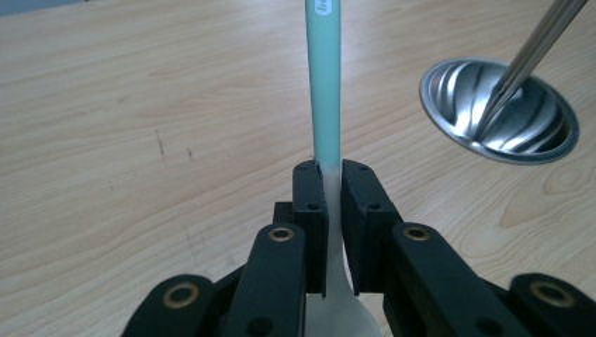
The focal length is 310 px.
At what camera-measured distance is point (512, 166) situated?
0.851 feet

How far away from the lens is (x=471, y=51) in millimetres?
354

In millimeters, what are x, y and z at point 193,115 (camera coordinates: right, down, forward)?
(-97, -49, 282)

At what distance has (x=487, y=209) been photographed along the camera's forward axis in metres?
0.23

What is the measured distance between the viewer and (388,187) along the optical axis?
9.57 inches

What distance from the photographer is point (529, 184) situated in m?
0.25

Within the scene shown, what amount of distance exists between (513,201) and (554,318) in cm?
23.0

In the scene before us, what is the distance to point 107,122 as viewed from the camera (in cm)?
27.5

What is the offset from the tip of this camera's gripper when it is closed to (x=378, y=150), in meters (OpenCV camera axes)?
(0.060, -0.023, 0.151)

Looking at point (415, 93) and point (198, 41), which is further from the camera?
point (198, 41)

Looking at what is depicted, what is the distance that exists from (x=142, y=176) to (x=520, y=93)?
0.36m

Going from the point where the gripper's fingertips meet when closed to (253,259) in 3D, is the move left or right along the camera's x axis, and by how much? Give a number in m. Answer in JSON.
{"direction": "left", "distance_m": 0.019}

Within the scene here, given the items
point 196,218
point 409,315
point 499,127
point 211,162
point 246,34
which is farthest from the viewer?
point 246,34

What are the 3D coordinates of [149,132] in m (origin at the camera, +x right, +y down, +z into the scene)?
(-0.132, -0.032, 0.269)

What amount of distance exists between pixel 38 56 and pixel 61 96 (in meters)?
0.08

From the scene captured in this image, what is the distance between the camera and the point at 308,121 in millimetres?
282

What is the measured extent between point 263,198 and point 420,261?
0.18 metres

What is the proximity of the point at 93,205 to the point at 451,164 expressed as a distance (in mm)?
287

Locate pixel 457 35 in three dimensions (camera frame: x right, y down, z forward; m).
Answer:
(0.195, -0.164, 0.372)

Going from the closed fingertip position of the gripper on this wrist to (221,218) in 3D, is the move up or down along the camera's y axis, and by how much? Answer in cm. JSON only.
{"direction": "down", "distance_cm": 2.9}

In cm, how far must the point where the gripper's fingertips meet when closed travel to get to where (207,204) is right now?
14.1

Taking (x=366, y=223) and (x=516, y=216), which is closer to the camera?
(x=366, y=223)

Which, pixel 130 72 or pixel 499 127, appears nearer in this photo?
pixel 499 127

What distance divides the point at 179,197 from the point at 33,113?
177 mm

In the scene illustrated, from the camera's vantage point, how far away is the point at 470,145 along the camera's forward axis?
26.8cm

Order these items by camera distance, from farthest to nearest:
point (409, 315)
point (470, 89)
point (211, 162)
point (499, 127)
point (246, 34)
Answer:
point (246, 34)
point (470, 89)
point (499, 127)
point (211, 162)
point (409, 315)

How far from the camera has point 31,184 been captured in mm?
236
